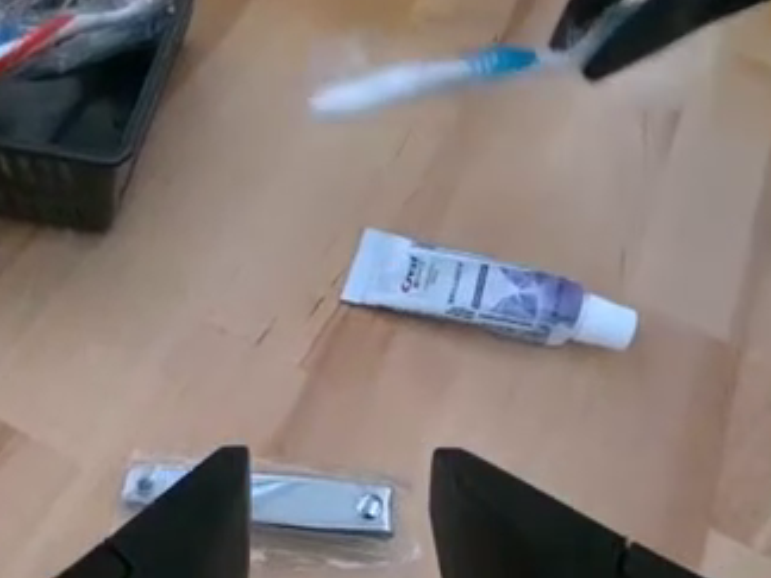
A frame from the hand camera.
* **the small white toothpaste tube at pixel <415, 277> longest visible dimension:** 0.10 meters
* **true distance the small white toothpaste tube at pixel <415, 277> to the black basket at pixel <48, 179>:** 0.13 meters
